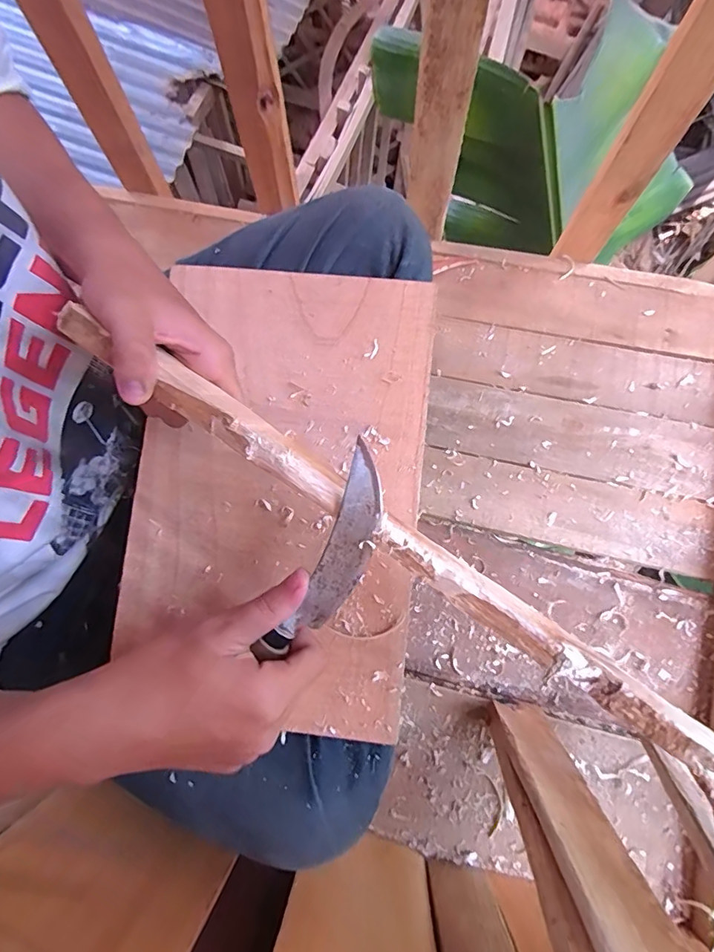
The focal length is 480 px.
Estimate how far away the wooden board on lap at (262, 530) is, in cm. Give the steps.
Opposite edges: (333, 275), (289, 732)
Real size ≈ 33.0 cm
Apparent size = √((333 − 289)² + (732 − 275)²) = 459 px
Depth = focal length × real size ÷ apparent size = 480 × 33.0 ÷ 459 = 34.5 cm
